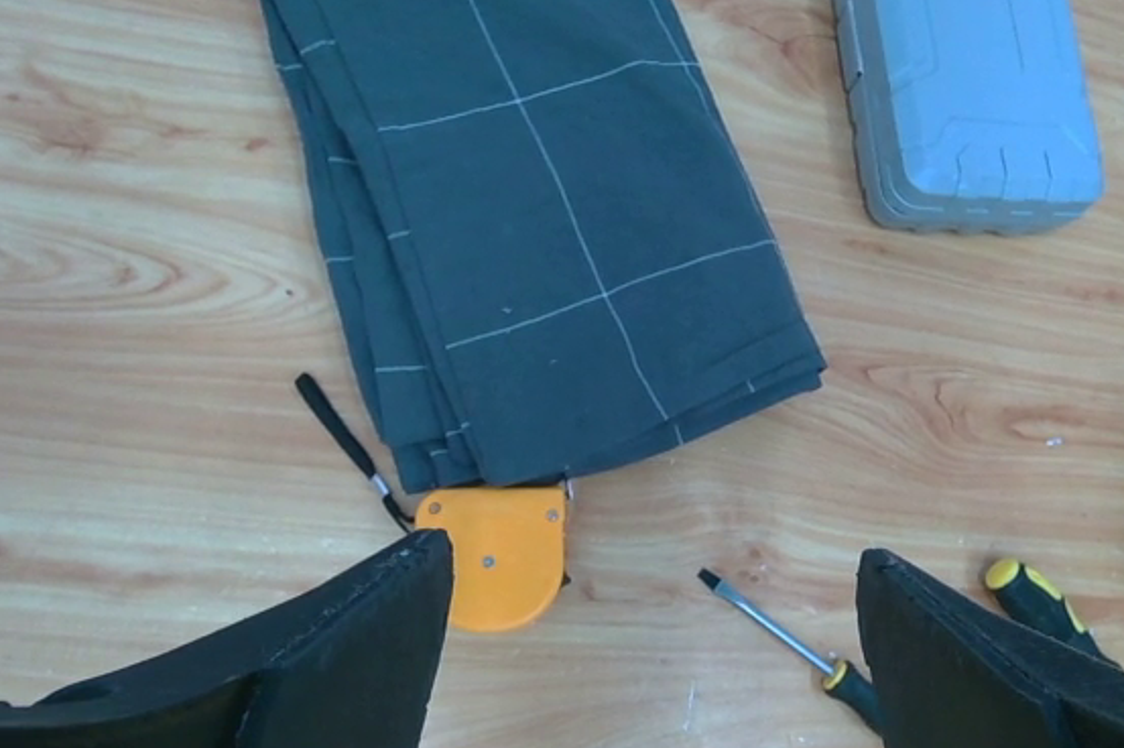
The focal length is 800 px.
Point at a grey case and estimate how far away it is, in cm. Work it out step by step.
Pixel: (960, 51)
Edges: (850, 109), (1081, 74)
Apparent size = sqrt((1081 - 850)^2 + (109 - 74)^2) = 234 px
True size: about 12.0 cm
Distance from the camera = focal length * true size / apparent size = 800 * 12.0 / 234 = 41.0 cm
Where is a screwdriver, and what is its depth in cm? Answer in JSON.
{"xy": [842, 681], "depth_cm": 34.6}
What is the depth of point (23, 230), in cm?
31.2
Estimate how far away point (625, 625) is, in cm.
34.1
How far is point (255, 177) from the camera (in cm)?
33.8
